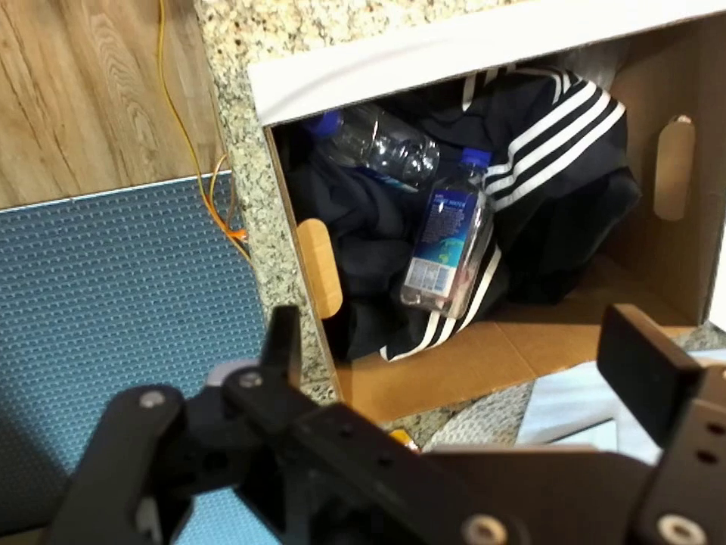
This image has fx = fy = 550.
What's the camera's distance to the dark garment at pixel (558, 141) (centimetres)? Estimated at 50.9 centimetres.
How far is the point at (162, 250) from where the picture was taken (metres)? It's 1.431 metres away.
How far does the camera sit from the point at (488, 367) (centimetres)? Roughly 56.7 centimetres.
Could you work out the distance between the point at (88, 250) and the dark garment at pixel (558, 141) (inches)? It comes to 48.8 inches.
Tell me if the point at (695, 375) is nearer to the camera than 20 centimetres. Yes
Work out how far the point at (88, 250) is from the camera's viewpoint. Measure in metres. It's roughly 1.389 metres from the lens.
